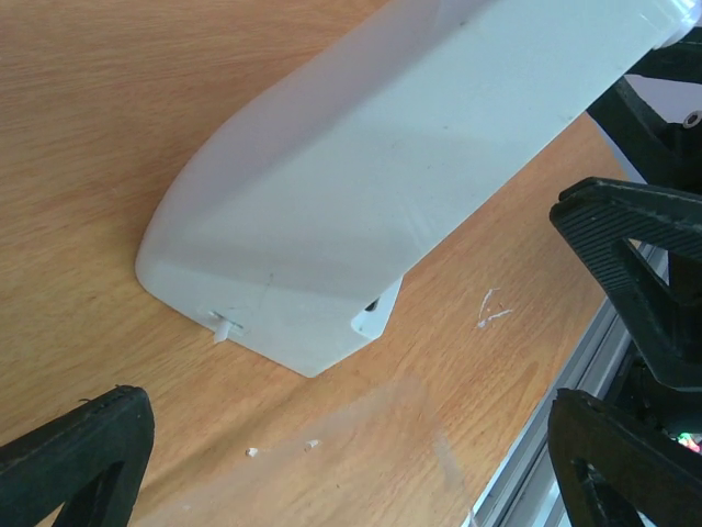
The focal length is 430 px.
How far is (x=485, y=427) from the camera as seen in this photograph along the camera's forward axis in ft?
0.918

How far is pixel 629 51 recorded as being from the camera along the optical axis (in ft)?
0.255

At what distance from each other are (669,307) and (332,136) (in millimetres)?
105

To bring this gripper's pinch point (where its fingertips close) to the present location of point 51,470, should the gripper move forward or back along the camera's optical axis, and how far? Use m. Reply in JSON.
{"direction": "back", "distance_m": 0.031}

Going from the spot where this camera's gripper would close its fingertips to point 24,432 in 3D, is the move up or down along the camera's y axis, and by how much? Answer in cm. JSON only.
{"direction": "down", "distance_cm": 3.0}

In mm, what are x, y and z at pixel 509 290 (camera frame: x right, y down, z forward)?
(129, 24, 340)

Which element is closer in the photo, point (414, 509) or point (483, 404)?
point (414, 509)

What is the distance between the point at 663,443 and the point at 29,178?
0.762ft

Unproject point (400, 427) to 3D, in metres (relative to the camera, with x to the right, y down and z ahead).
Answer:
(0.031, 0.096, 0.245)

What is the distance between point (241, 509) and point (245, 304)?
0.093 meters

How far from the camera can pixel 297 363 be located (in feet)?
0.697

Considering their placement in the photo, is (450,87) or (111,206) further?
(111,206)

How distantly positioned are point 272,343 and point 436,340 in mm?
125

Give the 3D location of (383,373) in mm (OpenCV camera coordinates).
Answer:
(21, 66, 251)

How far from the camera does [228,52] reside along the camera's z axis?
0.267 m

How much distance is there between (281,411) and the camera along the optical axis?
0.212 m

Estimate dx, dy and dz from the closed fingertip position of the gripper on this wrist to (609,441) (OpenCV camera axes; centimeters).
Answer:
(4.4, -0.3, -2.3)

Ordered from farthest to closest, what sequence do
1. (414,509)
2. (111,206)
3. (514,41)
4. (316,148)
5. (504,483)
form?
(504,483), (414,509), (111,206), (316,148), (514,41)

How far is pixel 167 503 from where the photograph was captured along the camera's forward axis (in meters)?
0.174

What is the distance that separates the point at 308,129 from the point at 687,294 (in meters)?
0.134

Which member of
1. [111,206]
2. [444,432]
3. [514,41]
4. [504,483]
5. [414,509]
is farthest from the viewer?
[504,483]

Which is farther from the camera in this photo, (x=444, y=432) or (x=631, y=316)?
(x=444, y=432)

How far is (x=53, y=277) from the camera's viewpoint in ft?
0.586

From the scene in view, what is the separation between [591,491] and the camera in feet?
0.265

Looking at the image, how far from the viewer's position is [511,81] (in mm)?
85

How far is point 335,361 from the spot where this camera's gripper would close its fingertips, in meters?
0.108

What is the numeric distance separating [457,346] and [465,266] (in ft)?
0.208
